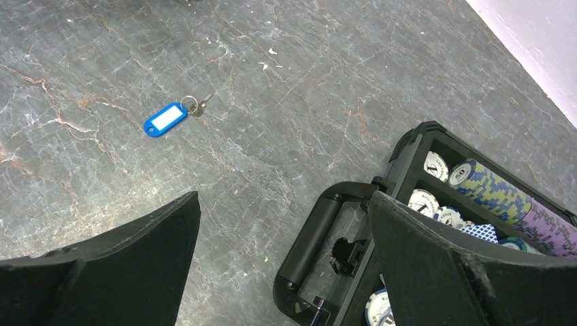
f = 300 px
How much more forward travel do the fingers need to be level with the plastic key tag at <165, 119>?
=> 0.146 meters
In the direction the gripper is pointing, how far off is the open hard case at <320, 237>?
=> 0.039 meters
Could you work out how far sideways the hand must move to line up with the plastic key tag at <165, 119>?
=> 0.124 meters left
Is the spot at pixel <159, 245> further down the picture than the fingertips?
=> Yes
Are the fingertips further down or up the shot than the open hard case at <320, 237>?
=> Up
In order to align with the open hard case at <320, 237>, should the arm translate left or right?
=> Right
